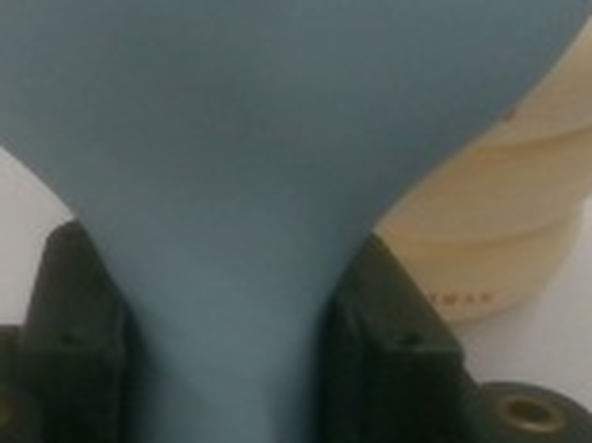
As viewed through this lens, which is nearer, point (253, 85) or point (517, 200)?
point (253, 85)

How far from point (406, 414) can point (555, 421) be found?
0.01 meters

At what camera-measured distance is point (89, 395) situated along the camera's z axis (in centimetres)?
7.2

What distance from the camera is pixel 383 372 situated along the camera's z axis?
2.99 inches

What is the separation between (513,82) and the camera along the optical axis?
8.1 centimetres

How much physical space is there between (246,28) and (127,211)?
0.02m

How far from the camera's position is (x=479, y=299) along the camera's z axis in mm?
235

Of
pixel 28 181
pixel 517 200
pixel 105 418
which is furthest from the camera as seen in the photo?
pixel 28 181

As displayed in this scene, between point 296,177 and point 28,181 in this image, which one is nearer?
point 296,177

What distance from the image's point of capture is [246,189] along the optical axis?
0.08 metres

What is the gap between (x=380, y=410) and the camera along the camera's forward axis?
0.251ft

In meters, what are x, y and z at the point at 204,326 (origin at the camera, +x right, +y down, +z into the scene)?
(-0.009, 0.010, 0.082)

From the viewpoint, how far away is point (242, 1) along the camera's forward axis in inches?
2.72

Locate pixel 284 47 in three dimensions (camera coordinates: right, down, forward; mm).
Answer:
(-1, -15, 72)

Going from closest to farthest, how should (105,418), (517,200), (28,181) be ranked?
(105,418) < (517,200) < (28,181)

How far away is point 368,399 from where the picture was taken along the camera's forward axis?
0.252 feet

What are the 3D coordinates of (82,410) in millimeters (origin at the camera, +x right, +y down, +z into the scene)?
(-19, 17, 72)

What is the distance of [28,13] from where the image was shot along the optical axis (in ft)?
0.22

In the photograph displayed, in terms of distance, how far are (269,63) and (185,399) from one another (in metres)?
0.03
